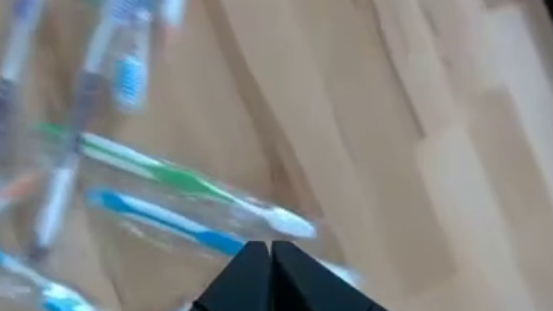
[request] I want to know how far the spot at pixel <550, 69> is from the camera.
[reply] Around 38.9 cm
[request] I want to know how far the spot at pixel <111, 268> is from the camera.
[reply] Around 30.6 cm
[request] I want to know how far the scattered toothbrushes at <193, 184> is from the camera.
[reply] Around 31.6 cm
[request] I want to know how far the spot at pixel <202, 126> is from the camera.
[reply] Around 33.0 cm
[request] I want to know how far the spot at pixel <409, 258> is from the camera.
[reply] Around 34.9 cm
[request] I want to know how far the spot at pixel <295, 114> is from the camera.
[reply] Around 34.4 cm
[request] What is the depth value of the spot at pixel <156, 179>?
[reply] Around 31.4 cm
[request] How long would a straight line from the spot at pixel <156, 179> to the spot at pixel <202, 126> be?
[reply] Around 4.6 cm
